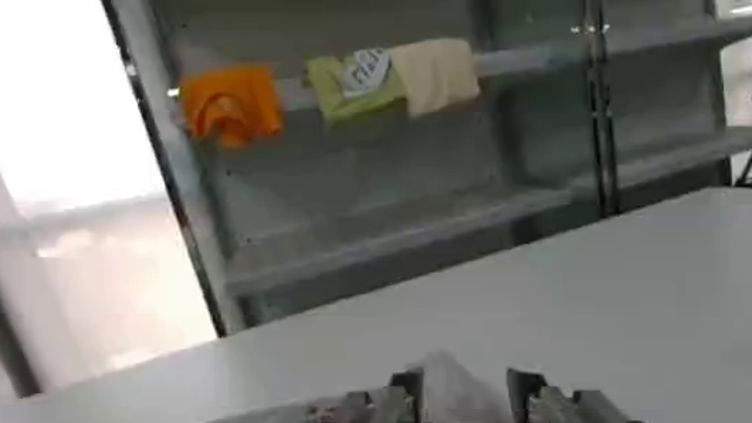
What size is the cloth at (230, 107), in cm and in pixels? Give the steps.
True size ≈ 18.1 cm
Edge pixels: (186, 119), (276, 96)
Apparent size = sqrt((276 - 186)^2 + (119 - 96)^2) = 93 px
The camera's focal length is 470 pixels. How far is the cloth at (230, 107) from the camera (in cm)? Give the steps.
Depth = focal length * true size / apparent size = 470 * 18.1 / 93 = 91.5 cm
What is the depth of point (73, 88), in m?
1.339
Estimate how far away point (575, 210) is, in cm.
131.9
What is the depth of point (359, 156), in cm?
142.9
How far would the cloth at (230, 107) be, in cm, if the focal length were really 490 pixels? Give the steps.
Depth = focal length * true size / apparent size = 490 * 18.1 / 93 = 95.4 cm
